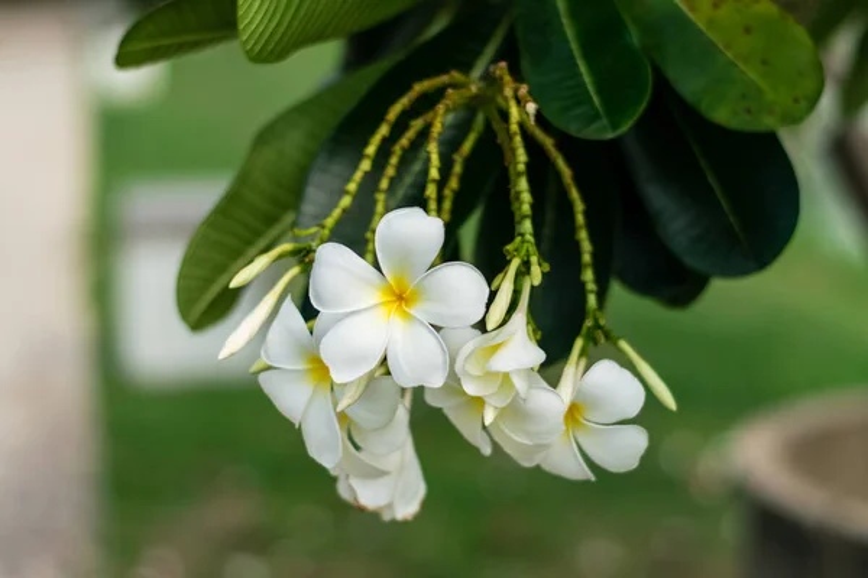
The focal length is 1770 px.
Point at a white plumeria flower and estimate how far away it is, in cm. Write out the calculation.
Position in the image: (395, 302)
Opposite edges: (332, 374), (443, 229)
Span in the image = √((443 - 332)² + (374 - 229)²) = 183 px
Physical span ≈ 7.2 cm
Distance from the camera = focal length · physical span / span in the image = 1770 · 7.2 / 183 = 69.6 cm
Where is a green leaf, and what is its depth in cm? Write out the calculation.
Position in the image: (259, 200)
Opposite edges: (181, 315), (381, 64)
Span in the image = √((381 - 181)² + (315 - 64)²) = 321 px
Physical span ≈ 16.1 cm
Distance from the camera = focal length · physical span / span in the image = 1770 · 16.1 / 321 = 88.8 cm
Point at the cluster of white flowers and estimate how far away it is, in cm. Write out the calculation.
Position in the image: (441, 361)
Opposite edges: (233, 335), (647, 437)
Span in the image = √((647 - 233)² + (437 - 335)²) = 426 px
Physical span ≈ 17.1 cm
Distance from the camera = focal length · physical span / span in the image = 1770 · 17.1 / 426 = 71.0 cm
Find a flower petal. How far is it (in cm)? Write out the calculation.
Position in the image: (321, 429)
Opposite edges: (316, 387), (329, 468)
Span in the image = √((329 - 316)² + (468 - 387)²) = 82 px
Physical span ≈ 3.3 cm
Distance from the camera = focal length · physical span / span in the image = 1770 · 3.3 / 82 = 71.2 cm
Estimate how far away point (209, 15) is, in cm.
86.6
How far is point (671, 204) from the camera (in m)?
0.893
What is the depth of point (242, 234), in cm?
87.4
